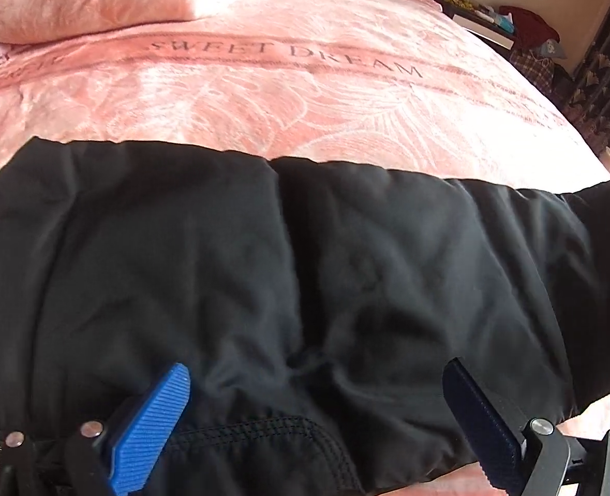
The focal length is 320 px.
How far does the camera sit from the point at [116, 331]? Roughly is fine.
The point at [116, 331] has a depth from the camera of 11cm.

How far does the camera sit from the point at [466, 52]? Roughly is fine.
The point at [466, 52] has a depth from the camera of 58cm.

How far does the camera sit from the point at [48, 309]? Roughly is fine.
The point at [48, 309] has a depth from the camera of 11cm.

How far does the camera sit from the point at [181, 266]? Roughly is fine.
The point at [181, 266] has a depth from the camera of 13cm.

